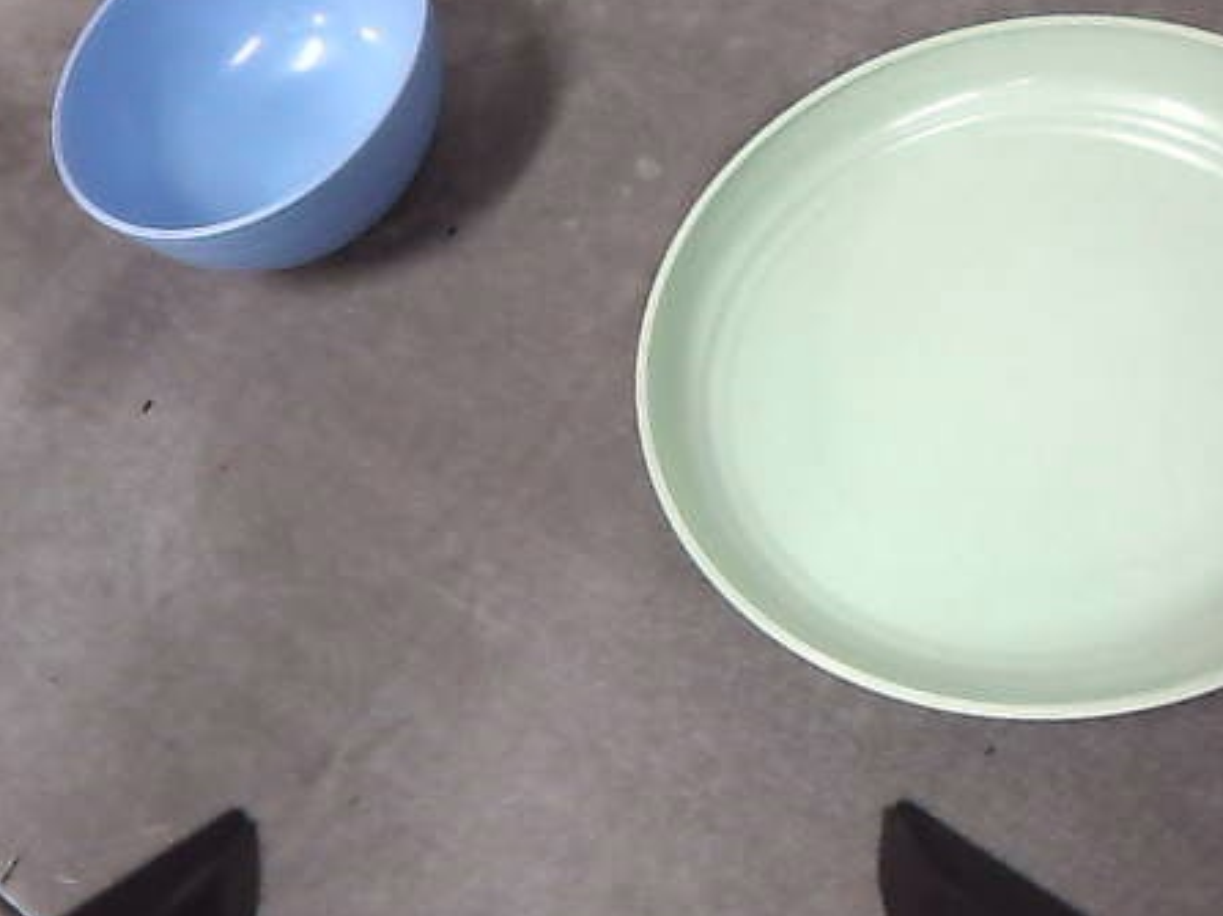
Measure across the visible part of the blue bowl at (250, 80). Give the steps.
Real span ≈ 13.0 cm
Edges: (58, 83), (442, 83)
Span in pixels = 442 - 58 = 384 px
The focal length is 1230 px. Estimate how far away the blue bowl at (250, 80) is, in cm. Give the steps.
Distance from the camera = focal length · real span / span in pixels = 1230 · 13.0 / 384 = 41.6 cm
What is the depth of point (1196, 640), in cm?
29.2
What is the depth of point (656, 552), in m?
0.35
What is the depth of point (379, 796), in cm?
35.1
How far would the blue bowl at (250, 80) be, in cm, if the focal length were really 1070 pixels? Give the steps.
Distance from the camera = focal length · real span / span in pixels = 1070 · 13.0 / 384 = 36.2 cm
